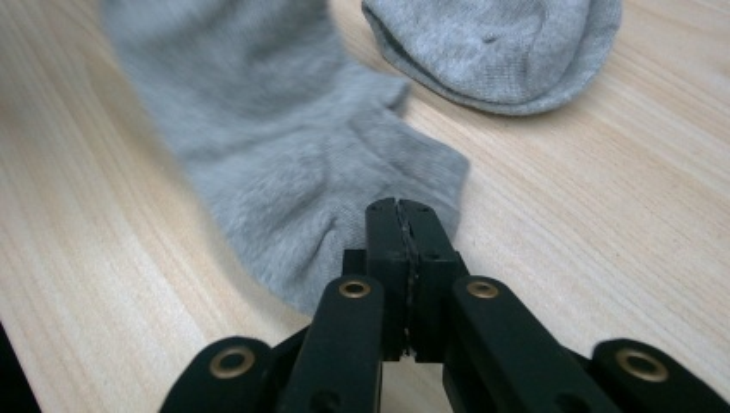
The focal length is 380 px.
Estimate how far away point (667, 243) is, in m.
0.11
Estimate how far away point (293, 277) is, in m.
0.09
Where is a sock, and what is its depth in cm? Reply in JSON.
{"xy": [293, 143], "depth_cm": 11.6}
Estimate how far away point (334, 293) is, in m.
0.07
